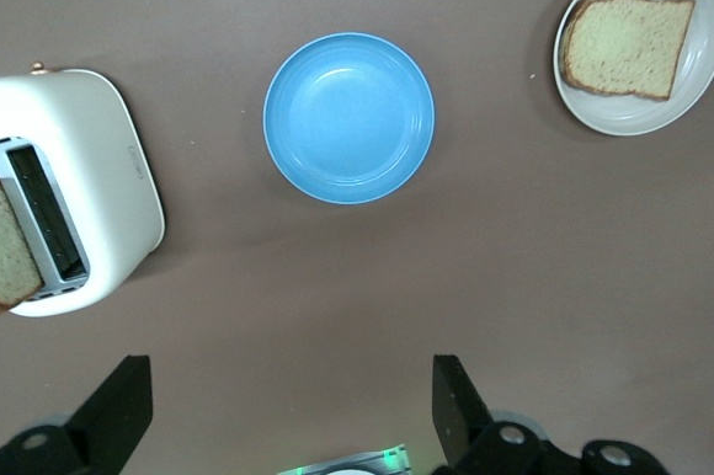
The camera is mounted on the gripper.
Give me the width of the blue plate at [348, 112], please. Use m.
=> 0.198 m
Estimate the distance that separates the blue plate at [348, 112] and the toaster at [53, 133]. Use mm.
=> 311 mm
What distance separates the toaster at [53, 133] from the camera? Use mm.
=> 413 mm
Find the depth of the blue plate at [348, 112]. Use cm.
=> 56.9 cm
